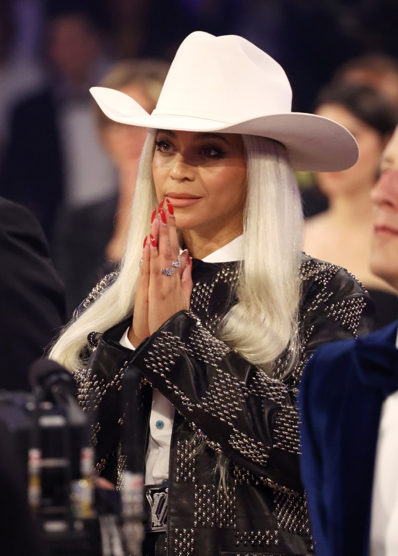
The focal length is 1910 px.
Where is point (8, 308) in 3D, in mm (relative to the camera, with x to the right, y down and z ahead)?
(-645, 103, 6465)

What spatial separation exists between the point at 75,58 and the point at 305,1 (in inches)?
57.2

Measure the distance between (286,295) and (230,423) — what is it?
582 millimetres

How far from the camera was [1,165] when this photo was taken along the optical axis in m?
11.0

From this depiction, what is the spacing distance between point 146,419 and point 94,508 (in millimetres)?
1873

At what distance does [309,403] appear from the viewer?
3.94 m

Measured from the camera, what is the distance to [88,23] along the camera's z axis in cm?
1096

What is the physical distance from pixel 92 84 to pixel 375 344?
7612 mm

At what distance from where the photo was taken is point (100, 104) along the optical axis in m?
5.91

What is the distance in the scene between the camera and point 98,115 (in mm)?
11055

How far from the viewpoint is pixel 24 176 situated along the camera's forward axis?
11.0 m

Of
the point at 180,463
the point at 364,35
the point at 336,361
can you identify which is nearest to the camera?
the point at 336,361

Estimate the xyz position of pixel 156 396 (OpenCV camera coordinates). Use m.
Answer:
(-0.12, 0.32, 5.16)

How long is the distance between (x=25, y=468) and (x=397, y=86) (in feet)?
24.8

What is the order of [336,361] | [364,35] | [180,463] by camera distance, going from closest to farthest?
[336,361] < [180,463] < [364,35]

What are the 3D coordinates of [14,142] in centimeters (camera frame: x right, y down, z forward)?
(-106, -78, 1095)

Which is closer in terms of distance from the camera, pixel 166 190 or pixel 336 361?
pixel 336 361

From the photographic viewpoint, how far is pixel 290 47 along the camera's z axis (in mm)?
10523

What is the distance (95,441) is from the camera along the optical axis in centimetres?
509

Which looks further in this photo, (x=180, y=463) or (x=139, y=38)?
(x=139, y=38)

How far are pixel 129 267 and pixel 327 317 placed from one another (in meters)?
0.72

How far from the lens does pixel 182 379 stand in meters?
4.85

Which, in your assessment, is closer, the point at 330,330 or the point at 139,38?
the point at 330,330
